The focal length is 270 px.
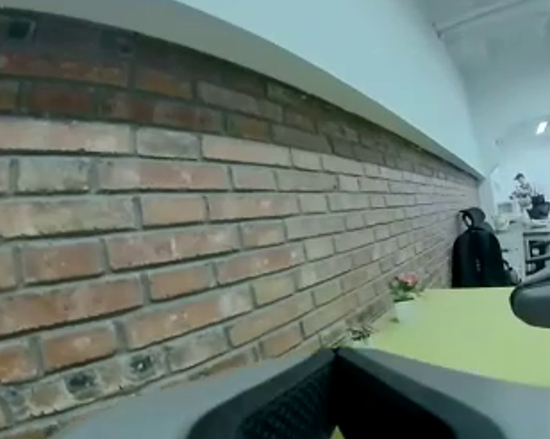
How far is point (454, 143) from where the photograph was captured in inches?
59.46

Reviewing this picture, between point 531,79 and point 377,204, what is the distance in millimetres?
3545

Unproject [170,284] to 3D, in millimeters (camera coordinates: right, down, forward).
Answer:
(-171, 104, 428)

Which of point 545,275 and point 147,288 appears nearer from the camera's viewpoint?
point 545,275

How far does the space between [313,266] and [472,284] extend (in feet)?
4.397

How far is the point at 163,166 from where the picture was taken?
448 millimetres

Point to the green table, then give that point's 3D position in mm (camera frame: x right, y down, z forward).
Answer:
[508,327], at (584, 284, 504)

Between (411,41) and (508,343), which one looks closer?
(508,343)

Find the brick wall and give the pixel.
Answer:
(15, 213)

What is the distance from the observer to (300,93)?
712 millimetres

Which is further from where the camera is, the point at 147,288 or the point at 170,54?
the point at 170,54

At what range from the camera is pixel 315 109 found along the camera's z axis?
0.747 m

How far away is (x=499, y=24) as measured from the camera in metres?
2.019

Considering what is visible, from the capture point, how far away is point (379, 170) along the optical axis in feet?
3.200

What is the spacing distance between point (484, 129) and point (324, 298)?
3.666 meters

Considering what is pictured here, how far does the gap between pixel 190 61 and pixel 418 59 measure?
1.317 metres

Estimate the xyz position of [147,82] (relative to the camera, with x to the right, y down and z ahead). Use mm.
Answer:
(-231, -237, 437)

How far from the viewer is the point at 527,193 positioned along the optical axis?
3.032m

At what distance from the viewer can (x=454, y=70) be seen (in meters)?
2.332
